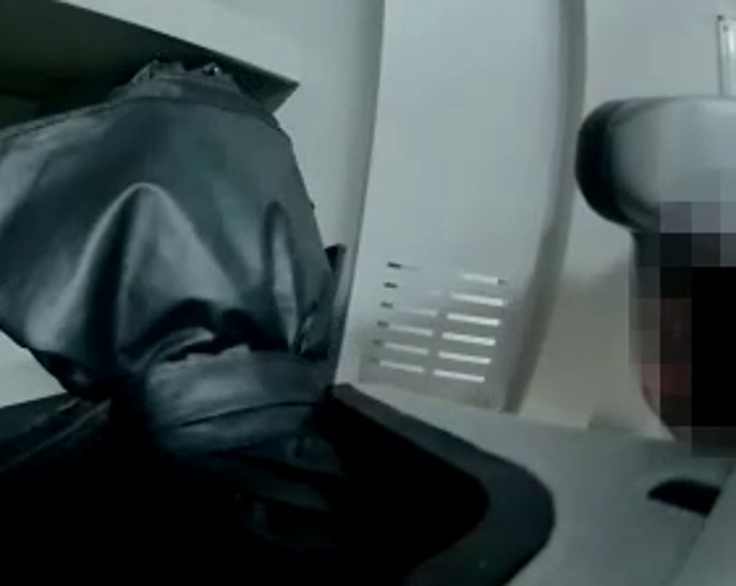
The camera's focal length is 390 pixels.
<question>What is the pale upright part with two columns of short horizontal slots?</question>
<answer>It looks like a vented panel.</answer>
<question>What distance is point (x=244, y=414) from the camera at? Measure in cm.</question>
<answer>10 cm.</answer>
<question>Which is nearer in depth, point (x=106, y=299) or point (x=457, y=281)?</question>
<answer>Point (x=106, y=299).</answer>
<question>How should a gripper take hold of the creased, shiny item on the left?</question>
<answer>Gently, by its gathered, banded part.</answer>
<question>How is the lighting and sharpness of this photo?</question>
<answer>Dim and somewhat blurry, with deep shadows.</answer>
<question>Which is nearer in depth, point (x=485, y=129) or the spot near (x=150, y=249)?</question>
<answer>The spot near (x=150, y=249).</answer>
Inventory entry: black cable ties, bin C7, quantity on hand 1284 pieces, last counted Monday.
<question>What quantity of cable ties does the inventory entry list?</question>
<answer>1284 pieces</answer>
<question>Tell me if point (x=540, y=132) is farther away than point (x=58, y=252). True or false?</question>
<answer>True.</answer>
